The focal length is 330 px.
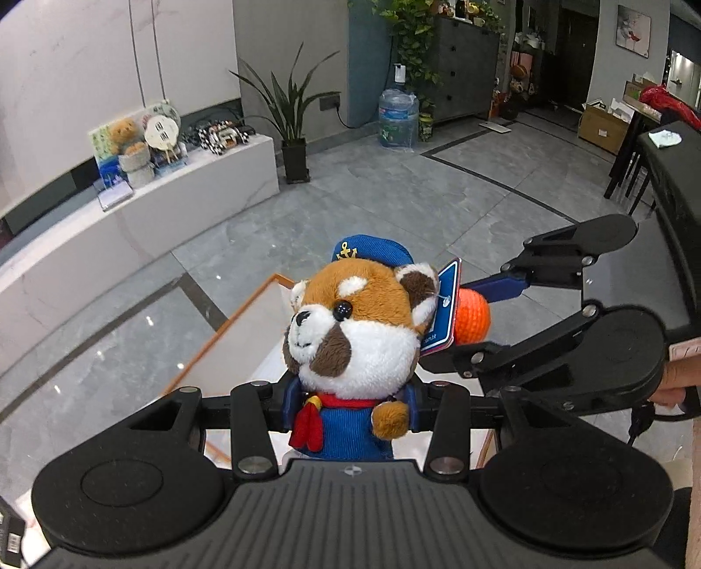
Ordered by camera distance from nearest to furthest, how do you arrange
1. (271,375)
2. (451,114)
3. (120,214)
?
1. (271,375)
2. (120,214)
3. (451,114)

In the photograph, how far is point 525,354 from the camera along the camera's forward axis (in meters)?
0.123

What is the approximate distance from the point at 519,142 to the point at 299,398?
3.034 m

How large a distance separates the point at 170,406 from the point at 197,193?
4.581ft

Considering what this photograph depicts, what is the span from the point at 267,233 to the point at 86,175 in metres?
0.917

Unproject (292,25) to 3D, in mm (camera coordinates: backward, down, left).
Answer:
(-1295, -1443, 328)

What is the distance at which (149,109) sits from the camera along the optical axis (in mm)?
1045

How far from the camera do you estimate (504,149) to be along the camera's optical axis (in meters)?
2.188

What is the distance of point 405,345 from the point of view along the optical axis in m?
0.111

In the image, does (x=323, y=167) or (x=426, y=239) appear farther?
(x=323, y=167)

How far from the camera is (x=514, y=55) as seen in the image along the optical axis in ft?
10.498

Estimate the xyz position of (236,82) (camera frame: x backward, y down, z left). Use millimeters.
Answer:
(-1304, -1052, 581)

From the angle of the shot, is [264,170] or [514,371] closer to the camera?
[514,371]

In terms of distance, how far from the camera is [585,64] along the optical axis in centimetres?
327.4

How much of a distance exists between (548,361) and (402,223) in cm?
133.1

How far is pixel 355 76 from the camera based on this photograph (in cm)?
180.5

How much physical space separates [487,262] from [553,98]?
5.034 m

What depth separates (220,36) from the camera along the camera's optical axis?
1081 millimetres

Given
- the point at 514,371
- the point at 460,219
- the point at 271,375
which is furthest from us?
the point at 460,219

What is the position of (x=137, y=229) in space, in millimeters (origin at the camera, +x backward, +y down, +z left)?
(-1106, -261, 877)

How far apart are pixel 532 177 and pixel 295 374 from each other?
227.1 centimetres

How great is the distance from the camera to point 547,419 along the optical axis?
0.076m

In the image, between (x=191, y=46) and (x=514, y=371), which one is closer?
(x=514, y=371)
